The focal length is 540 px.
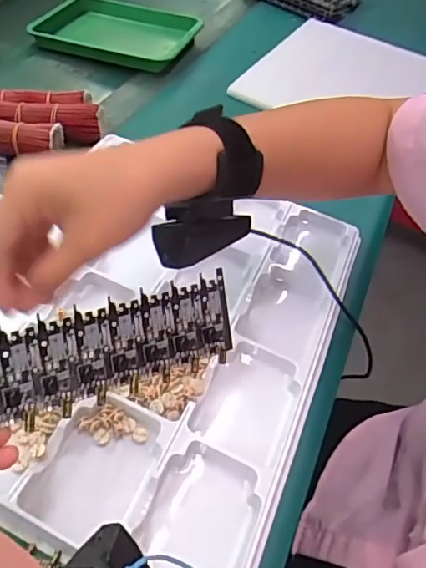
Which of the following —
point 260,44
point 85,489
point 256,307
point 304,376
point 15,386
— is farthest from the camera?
point 260,44

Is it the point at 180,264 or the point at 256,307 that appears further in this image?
the point at 256,307

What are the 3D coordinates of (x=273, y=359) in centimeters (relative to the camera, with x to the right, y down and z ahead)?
(4.4, 5.5, 41.0)

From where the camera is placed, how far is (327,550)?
0.46 meters

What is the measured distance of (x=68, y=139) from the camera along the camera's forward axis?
0.55 meters

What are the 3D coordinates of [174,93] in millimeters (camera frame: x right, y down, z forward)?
(-47, -236, 641)

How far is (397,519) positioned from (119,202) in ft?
1.05

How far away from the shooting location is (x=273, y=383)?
40.7 cm

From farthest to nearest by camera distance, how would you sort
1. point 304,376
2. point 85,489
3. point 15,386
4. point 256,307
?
1. point 256,307
2. point 304,376
3. point 85,489
4. point 15,386

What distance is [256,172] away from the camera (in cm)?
31.7

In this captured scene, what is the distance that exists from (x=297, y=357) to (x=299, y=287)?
0.274 ft

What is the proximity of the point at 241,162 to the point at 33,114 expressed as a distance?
32.8 centimetres

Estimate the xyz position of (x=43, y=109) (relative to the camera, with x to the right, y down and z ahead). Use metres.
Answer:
(-0.180, -0.184, 0.542)

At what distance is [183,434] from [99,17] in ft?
2.30

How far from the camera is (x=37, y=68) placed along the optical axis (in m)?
0.69

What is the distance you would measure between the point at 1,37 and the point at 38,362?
66.0 cm

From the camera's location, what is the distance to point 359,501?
0.49m

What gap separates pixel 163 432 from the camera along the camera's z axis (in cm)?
35.2

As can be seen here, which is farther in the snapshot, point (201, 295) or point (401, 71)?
point (401, 71)

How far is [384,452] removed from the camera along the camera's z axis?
0.52 metres

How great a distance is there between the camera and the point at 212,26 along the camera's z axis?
84.5cm

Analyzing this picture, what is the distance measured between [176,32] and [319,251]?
45.5 centimetres
